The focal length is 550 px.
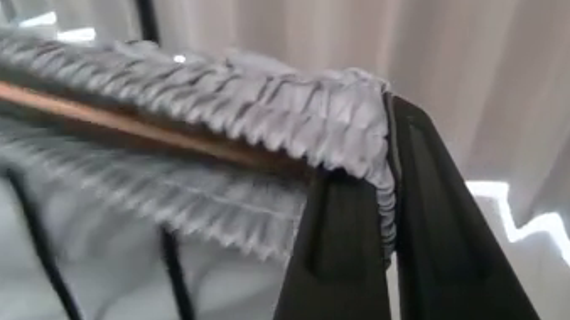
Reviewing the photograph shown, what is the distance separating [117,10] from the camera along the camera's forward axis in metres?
1.627

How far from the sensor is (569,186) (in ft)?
4.167

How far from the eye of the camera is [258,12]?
4.512 feet

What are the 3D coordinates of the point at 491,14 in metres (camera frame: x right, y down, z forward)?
(0.420, -0.297, 1.065)

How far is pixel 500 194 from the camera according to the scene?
54.40 inches

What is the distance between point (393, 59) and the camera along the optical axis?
4.171ft

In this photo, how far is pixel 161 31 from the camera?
1.606m

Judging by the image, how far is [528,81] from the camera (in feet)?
3.713

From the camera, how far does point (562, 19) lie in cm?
99.7

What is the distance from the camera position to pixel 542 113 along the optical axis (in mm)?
1170

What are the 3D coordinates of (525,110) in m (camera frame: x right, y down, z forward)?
(0.542, -0.112, 1.186)

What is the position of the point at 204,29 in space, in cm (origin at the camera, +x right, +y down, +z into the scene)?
(-21.7, -36.1, 151.0)
